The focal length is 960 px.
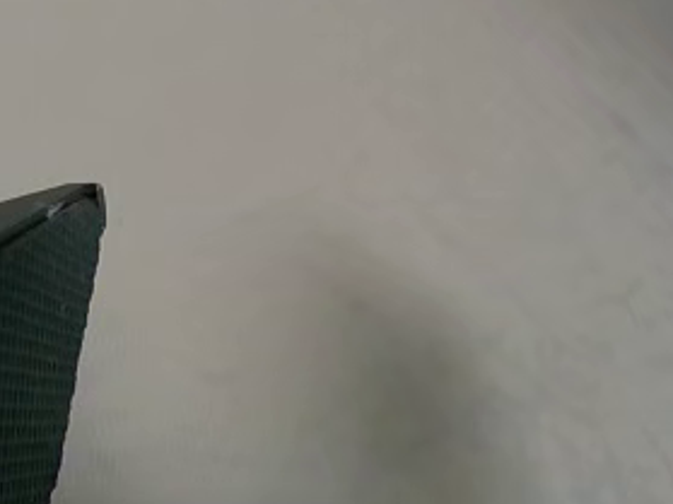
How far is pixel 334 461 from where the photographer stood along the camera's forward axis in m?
0.124

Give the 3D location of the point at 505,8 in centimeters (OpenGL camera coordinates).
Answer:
(4.4, 6.3, -24.3)

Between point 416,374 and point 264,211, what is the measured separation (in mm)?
34

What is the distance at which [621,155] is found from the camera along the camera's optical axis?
21.2 centimetres

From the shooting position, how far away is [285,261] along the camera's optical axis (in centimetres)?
14.4

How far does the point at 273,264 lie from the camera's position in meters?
0.143

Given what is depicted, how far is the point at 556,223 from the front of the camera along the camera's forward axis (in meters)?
0.184

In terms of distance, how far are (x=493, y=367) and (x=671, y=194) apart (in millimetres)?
83

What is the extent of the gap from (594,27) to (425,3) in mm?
62

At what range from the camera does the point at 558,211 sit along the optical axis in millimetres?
187

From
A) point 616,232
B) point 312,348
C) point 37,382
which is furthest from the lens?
point 616,232

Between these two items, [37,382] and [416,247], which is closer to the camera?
[37,382]

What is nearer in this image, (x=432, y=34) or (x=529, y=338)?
(x=529, y=338)

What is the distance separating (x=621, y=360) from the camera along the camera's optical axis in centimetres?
16.3

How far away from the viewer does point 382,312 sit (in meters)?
0.146

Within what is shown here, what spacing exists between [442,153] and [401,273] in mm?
38

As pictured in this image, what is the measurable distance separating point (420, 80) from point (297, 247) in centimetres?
6.6

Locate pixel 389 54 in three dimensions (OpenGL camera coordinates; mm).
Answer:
(11, 42, -200)

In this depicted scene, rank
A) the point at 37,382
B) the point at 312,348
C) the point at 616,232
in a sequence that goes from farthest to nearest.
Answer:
the point at 616,232
the point at 312,348
the point at 37,382

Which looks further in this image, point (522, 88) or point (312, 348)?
point (522, 88)

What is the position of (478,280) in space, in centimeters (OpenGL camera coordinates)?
(2.4, -0.5, -16.2)

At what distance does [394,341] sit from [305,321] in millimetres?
14

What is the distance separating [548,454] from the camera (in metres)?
0.142
